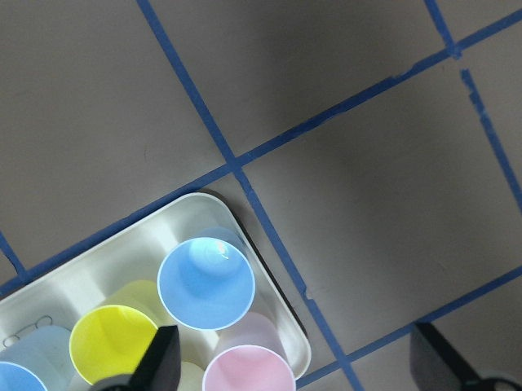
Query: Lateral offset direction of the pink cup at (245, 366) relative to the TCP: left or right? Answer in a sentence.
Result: To line up with the pink cup at (245, 366), the gripper must shift left.
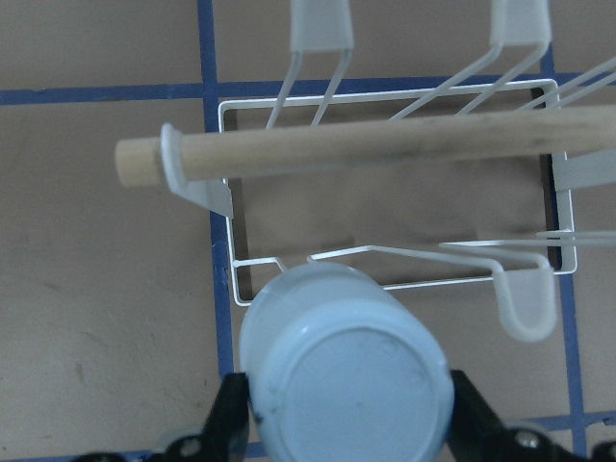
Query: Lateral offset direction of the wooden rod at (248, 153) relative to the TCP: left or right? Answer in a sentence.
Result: To line up with the wooden rod at (248, 153), the gripper must shift left.
